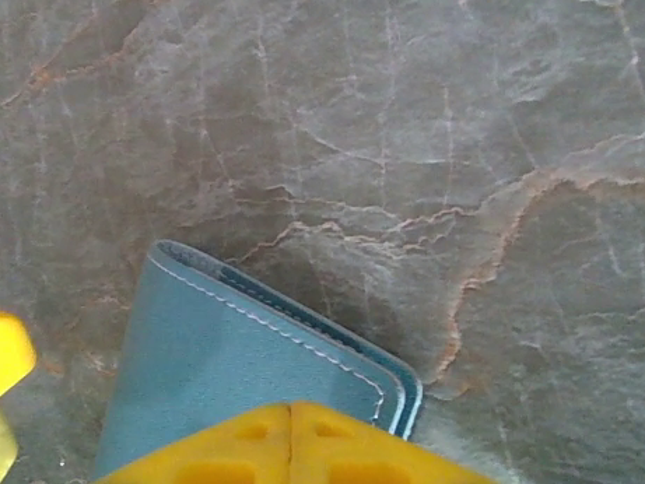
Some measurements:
<question>the point at (x=115, y=439) vs the point at (x=27, y=277), which is further away</question>
<answer>the point at (x=27, y=277)</answer>
<question>What's the spatial distance between the point at (x=27, y=277) and the point at (x=537, y=244)?</question>
<answer>0.173m</answer>
<question>What's the 3D distance the point at (x=115, y=439) to the point at (x=488, y=44)?</question>
<answer>0.128m</answer>
<question>Work out whether the point at (x=488, y=44) or the point at (x=216, y=234) is the more distant one.</question>
<answer>the point at (x=216, y=234)</answer>
<question>How far is the point at (x=274, y=104) from me, looking through this camera?</question>
<answer>0.131m</answer>
